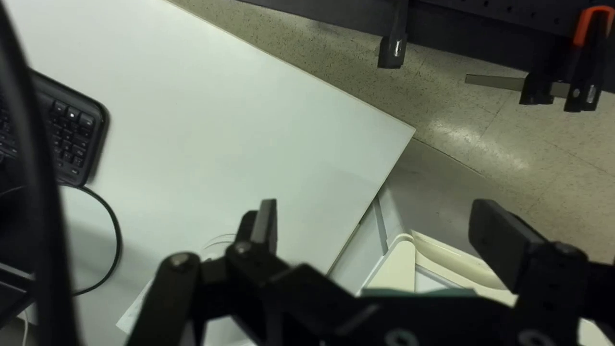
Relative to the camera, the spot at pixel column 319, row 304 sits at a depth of 3.3 inches.
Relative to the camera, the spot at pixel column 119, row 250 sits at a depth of 28.6 inches.
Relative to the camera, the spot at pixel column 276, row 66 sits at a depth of 21.9 inches.
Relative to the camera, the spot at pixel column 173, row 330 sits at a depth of 3.2 inches.
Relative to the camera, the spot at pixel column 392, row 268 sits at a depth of 18.4 inches.
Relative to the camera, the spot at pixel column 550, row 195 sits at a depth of 50.5 inches.
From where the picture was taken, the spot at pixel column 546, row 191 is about 50.4 inches away.
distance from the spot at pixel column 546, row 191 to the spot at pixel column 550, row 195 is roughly 0.8 inches
